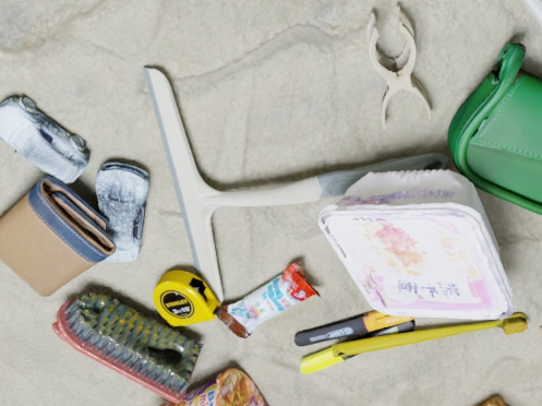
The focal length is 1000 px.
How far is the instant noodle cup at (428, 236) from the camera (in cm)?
85.7
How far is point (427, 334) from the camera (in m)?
0.961
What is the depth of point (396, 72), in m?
0.801
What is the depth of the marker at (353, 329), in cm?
97.8
